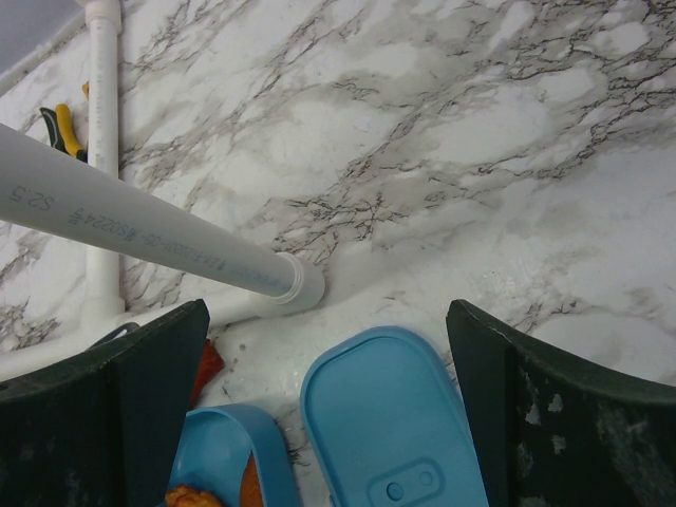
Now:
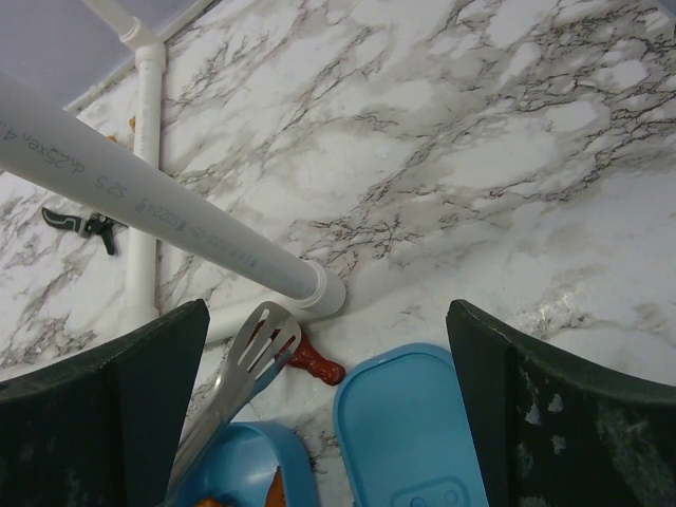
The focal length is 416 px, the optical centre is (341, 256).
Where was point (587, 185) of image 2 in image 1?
[582, 161]
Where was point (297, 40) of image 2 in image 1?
out of view
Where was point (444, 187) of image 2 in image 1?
[429, 162]
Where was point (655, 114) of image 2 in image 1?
[655, 83]
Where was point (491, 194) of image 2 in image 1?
[480, 171]
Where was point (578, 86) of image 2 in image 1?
[574, 51]
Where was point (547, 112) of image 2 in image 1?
[540, 80]
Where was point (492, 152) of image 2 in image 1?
[481, 124]
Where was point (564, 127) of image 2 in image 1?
[558, 97]
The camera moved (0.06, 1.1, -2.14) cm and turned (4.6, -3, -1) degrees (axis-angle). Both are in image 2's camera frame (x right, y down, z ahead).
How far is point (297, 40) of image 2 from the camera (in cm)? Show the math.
Same point in image 1: out of view, so can't triangulate
Estimated depth ≈ 42.6 cm
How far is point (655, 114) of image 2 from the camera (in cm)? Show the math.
Same point in image 1: (655, 83)
Lens distortion: small
With the camera's turn undone = (655, 83) rotated by (-4.6, 3, 1) degrees = (683, 120)
Shift in x = 683 − 655 = 28 px
Pixels from centre = 683 − 341 = 342 px
Depth = (focal length × move right − pixels from centre × move ahead) / shift = (416 × 0.06 − 342 × (-2.14)) / 28 = (24.96 − (-731.88)) / 28 = 756.84 / 28 = 27.0 cm
